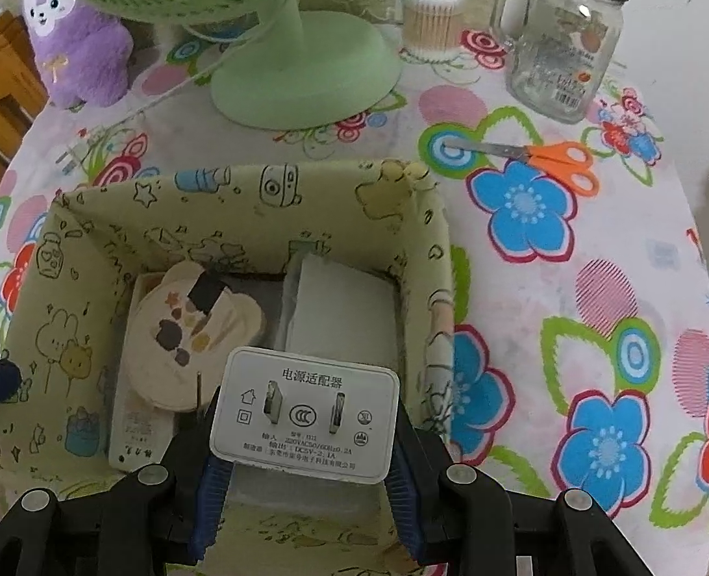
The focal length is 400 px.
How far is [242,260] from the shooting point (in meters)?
0.214

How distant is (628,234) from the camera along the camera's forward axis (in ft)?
0.831

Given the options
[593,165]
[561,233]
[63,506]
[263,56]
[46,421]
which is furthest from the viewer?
[263,56]

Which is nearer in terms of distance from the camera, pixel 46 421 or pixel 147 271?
pixel 46 421

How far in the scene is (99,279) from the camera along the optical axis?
0.203 metres

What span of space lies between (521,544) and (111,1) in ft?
1.006

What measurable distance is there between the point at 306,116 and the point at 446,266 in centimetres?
21.8

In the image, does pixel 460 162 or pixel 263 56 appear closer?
pixel 460 162

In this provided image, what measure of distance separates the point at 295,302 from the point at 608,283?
214mm

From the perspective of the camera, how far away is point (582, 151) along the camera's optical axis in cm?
28.5

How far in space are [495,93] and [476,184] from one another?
0.369ft

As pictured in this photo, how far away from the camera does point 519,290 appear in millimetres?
241

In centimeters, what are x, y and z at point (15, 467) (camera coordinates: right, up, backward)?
(-16.0, -8.7, -12.6)

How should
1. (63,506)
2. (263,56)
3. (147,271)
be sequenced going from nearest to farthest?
(63,506), (147,271), (263,56)

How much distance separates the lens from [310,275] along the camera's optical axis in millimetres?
187

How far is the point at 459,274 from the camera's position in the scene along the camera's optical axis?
0.247 metres

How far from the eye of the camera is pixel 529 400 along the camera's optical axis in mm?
214

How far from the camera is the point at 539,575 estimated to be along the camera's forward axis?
0.215 ft

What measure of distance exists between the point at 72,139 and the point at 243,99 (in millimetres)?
209

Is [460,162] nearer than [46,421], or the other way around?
[46,421]

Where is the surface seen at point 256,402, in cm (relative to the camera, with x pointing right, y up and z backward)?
(-2.1, -2.5, -8.4)

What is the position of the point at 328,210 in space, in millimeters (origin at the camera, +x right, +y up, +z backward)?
(-11, 34, -173)

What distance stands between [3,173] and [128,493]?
0.894 m
